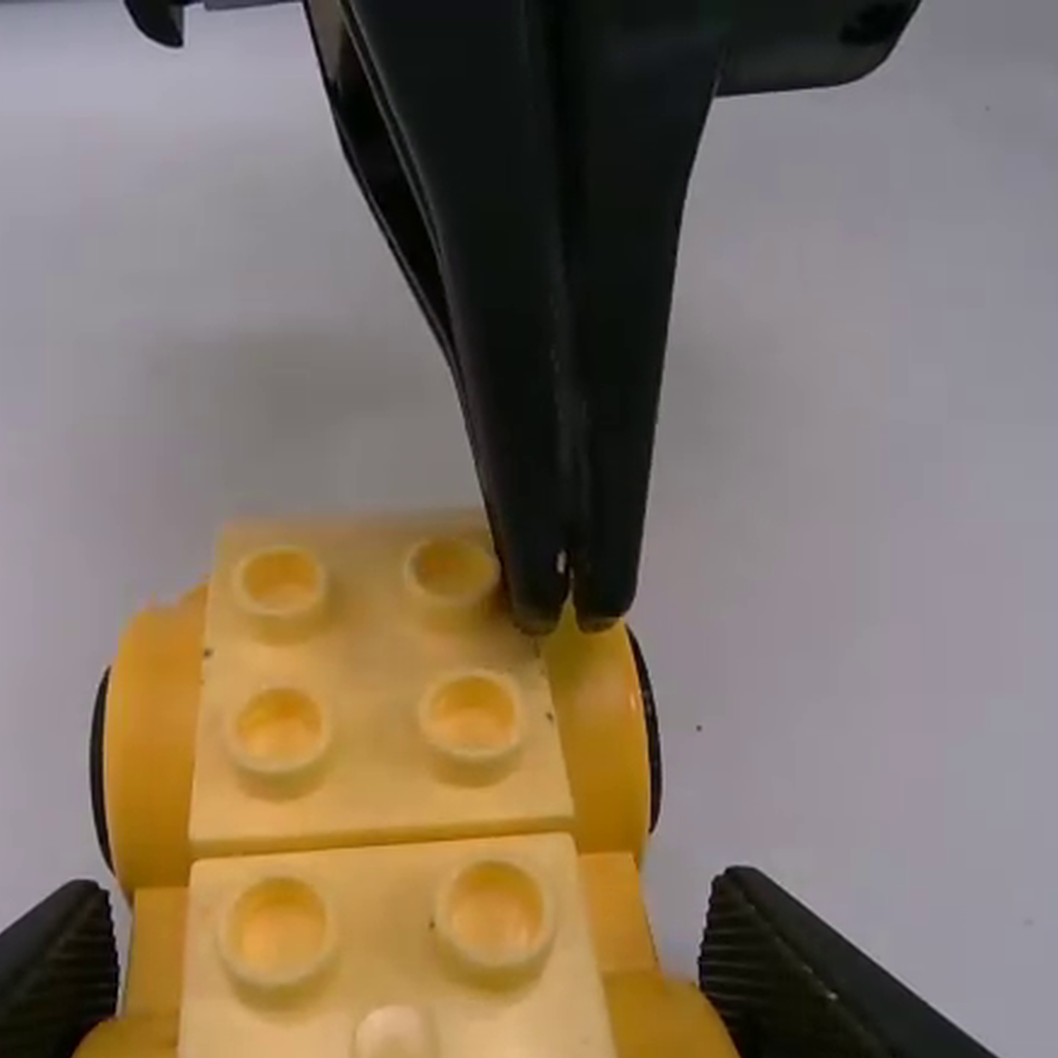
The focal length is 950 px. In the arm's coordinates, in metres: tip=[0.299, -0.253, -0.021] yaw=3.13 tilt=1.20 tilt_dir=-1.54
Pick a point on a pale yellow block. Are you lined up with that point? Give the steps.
Pale yellow block: pixel (374, 989)
Where the gripper would land if it went straight down: (413, 929)
Error right in the picture: about -0.001 m
Error up in the picture: about -0.013 m
Picture right, in the arm's axes = (cos(yaw), sin(yaw)) = (cos(3.13), sin(3.13)) = (-1.000, 0.012)
Picture up, in the arm's axes = (-sin(yaw), cos(yaw)) = (-0.012, -1.000)
Move = error right * picture right + error up * picture up = -0.001 * (-1.000, 0.012) + (-0.013) * (-0.012, -1.000) = (0.001, 0.013) m
New position = tip + move = (0.299, -0.253) + (0.001, 0.013) = (0.300, -0.240) m
Length of the move = sqrt(0.001^2 + 0.013^2) = 0.013 m
Lined up (within 0.02 m)? 0.013 < 0.02, so yes
